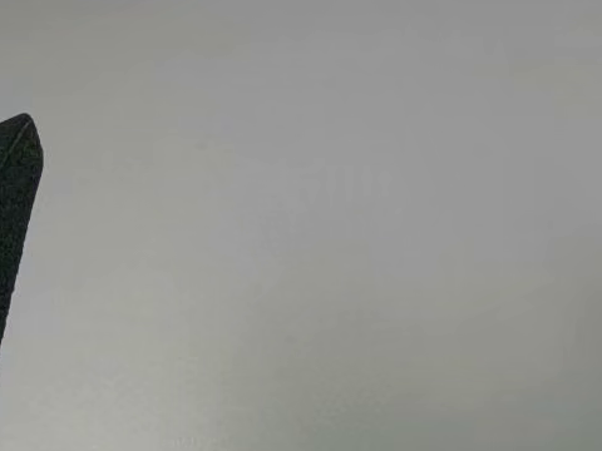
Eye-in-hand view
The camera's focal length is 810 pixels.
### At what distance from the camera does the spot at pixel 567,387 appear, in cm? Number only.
23.7

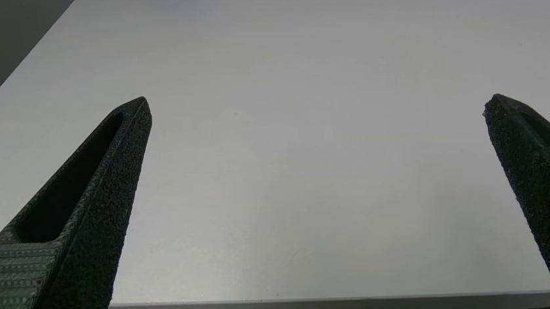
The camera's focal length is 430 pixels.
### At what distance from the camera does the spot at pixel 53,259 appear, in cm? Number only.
7.3

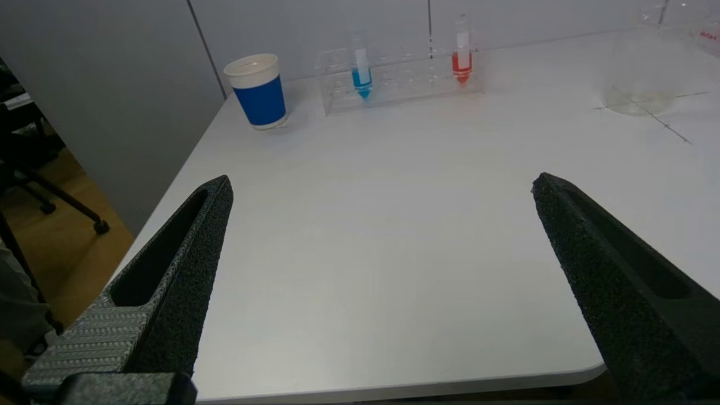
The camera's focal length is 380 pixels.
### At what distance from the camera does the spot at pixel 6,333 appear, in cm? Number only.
111.8

